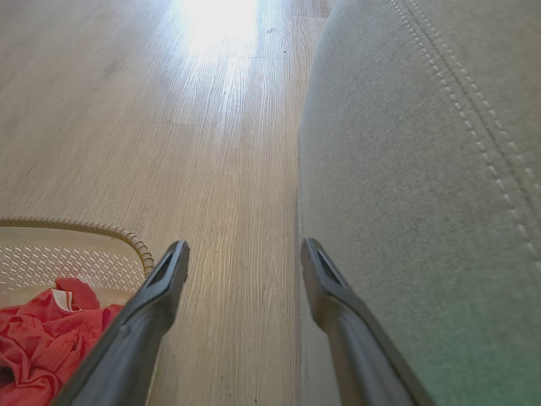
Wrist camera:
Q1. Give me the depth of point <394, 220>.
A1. about 0.143 meters

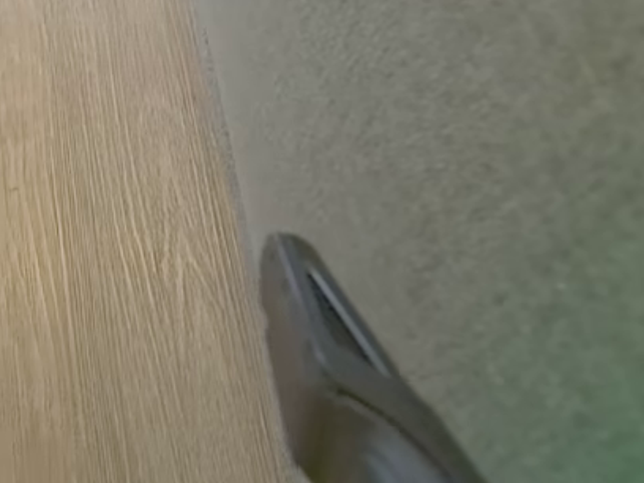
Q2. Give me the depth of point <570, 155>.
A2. about 0.106 meters

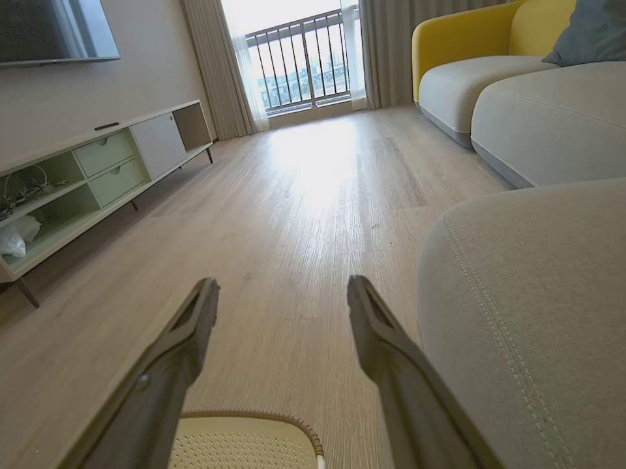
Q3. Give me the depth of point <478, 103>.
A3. about 1.373 meters

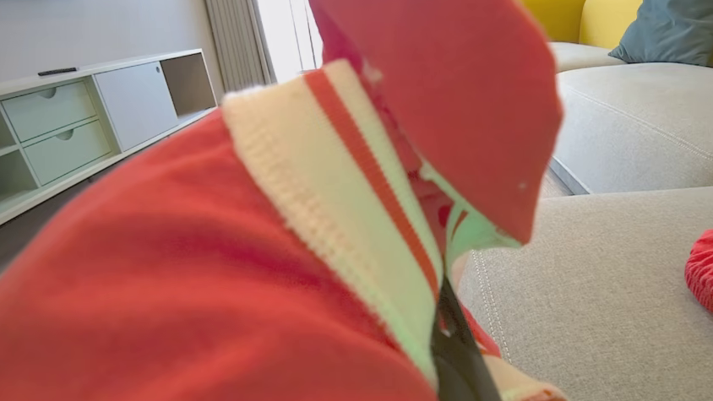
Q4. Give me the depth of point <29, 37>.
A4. about 1.858 meters

